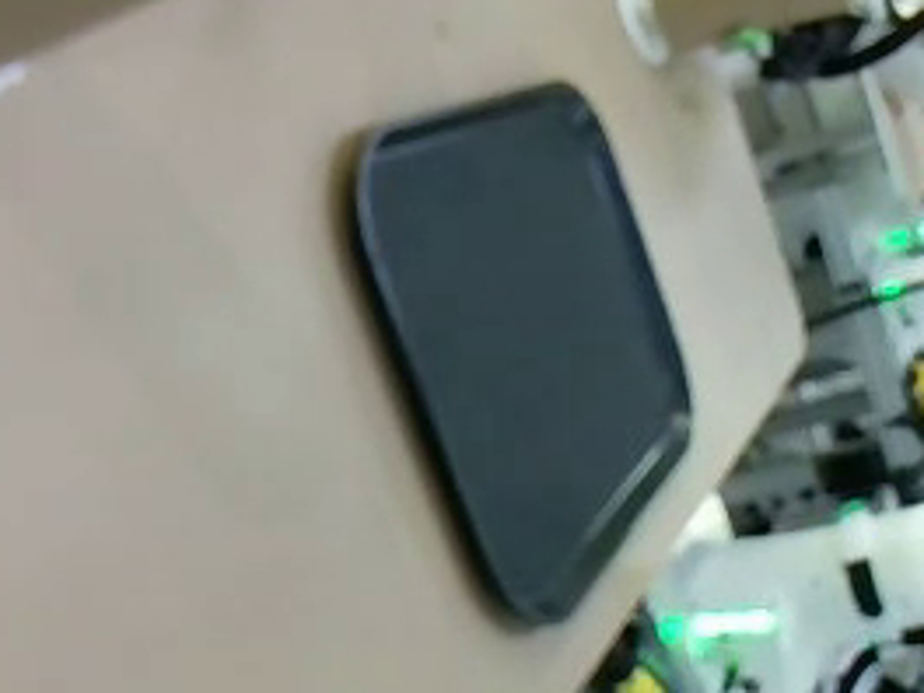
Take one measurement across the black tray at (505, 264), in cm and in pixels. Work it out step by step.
Physical size ≈ 26.3 cm
Opposite edges: (455, 113), (605, 561)
Size in pixels = sqrt((605 - 455)^2 + (561 - 113)^2) = 472 px
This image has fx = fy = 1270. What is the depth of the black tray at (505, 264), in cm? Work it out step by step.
Distance from the camera = focal length * physical size / size in pixels = 1270 * 26.3 / 472 = 70.8 cm
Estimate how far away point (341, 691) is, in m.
0.489
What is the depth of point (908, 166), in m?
2.346
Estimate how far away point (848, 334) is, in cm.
259.4
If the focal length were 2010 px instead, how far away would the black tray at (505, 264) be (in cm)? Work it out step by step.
Distance from the camera = focal length * physical size / size in pixels = 2010 * 26.3 / 472 = 112.0 cm
